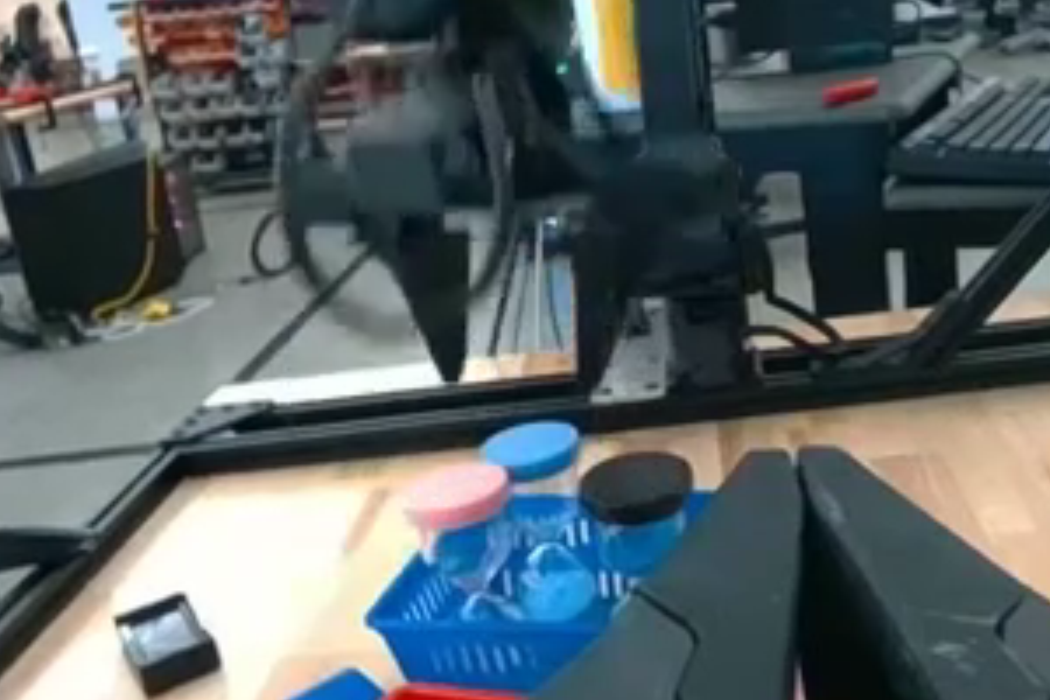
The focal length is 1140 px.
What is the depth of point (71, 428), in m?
3.196
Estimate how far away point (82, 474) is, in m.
2.898
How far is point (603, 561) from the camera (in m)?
0.448
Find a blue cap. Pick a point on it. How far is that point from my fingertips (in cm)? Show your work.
Where the fingertips would meet: at (798, 492), depth ≈ 11.0 cm
Blue cap: at (537, 446), depth ≈ 49.4 cm
Forward = object depth - fingertip depth = 49.4 - 11.0 = 38.4 cm
Right of the fingertips ≈ -7.8 cm
Down from the fingertips ≈ 4.7 cm
Straight-line distance = √(forward² + right² + down²) = √(38.4² + (-7.8)² + 4.7²) = 39.5 cm
